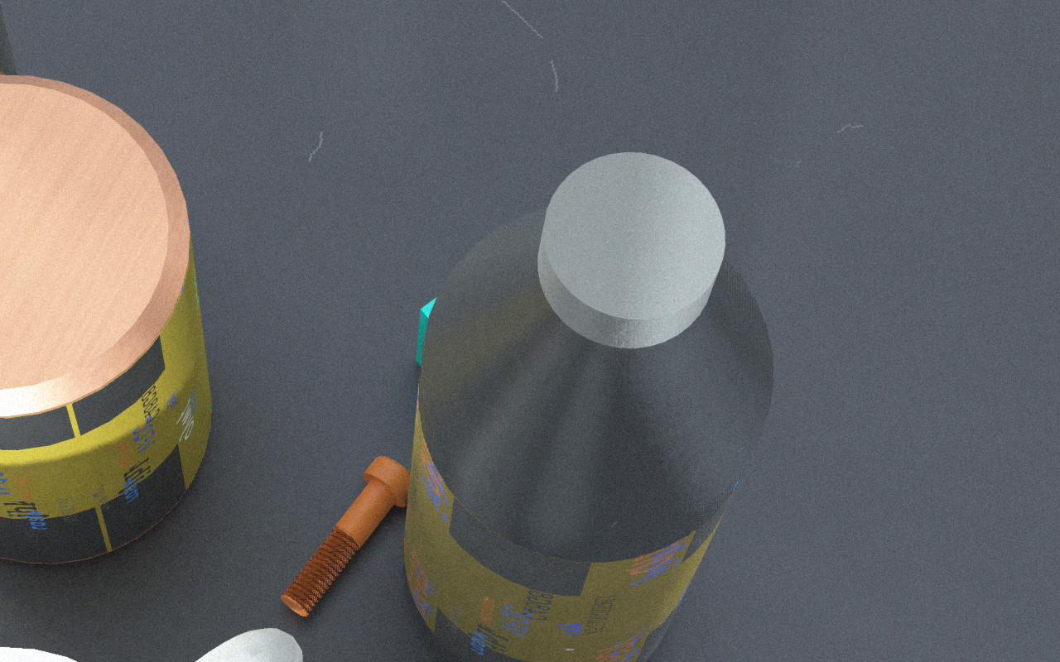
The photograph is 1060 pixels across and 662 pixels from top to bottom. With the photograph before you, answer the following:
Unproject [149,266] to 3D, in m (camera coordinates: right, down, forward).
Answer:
(-0.075, -0.013, 0.502)

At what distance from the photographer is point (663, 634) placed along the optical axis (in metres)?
0.589

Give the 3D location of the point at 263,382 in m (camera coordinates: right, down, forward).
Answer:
(-0.064, 0.012, 0.611)

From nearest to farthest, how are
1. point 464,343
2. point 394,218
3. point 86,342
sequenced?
point 464,343, point 86,342, point 394,218

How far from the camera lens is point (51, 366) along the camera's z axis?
1.616 feet

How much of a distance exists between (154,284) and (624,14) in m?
0.197

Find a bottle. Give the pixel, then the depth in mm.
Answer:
(581, 421), 443 mm

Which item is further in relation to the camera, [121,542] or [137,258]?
[121,542]

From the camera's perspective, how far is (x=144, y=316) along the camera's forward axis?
499 mm

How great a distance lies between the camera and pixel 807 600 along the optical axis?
1.973ft

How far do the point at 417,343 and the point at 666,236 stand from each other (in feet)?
0.639

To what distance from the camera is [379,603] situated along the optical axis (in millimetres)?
593

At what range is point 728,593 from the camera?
601mm

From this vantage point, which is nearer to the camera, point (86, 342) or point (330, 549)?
point (86, 342)

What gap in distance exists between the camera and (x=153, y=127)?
0.634m

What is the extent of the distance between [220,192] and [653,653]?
0.156 meters

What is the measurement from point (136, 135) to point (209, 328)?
109 mm

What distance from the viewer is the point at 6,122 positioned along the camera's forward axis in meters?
0.511
